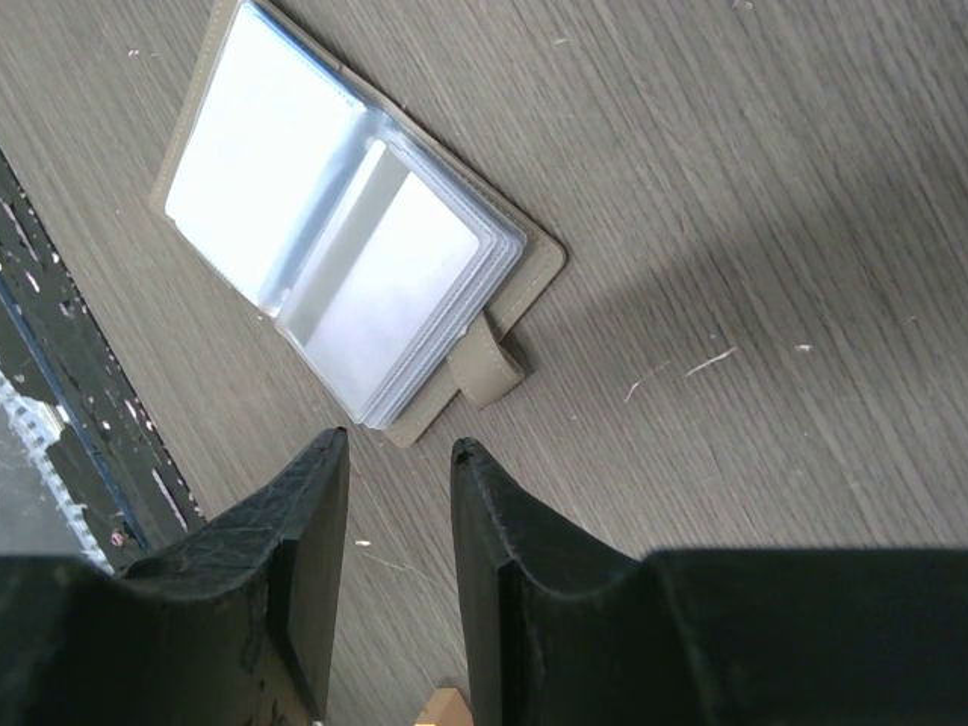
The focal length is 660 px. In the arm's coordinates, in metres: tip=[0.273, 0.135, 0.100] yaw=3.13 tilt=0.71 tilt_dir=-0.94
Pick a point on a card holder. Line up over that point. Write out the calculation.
Card holder: pixel (348, 226)
Where the gripper would land: (517, 351)
Offset right in the picture ≈ -0.063 m
Offset up in the picture ≈ 0.039 m
Picture right, in the arm's axes = (cos(yaw), sin(yaw)) = (cos(3.13), sin(3.13)) = (-1.000, 0.012)
Picture up, in the arm's axes = (-sin(yaw), cos(yaw)) = (-0.012, -1.000)
Move = offset right · picture right + offset up · picture up = -0.063 · (-1.000, 0.012) + 0.039 · (-0.012, -1.000) = (0.063, -0.040) m
Target = tip + move = (0.273, 0.135) + (0.063, -0.040) = (0.336, 0.095) m
Distance to move = √(0.063² + (-0.040)²) = 0.075 m
Lined up already (within 0.02 m)? 0.075 ≥ 0.02, so no
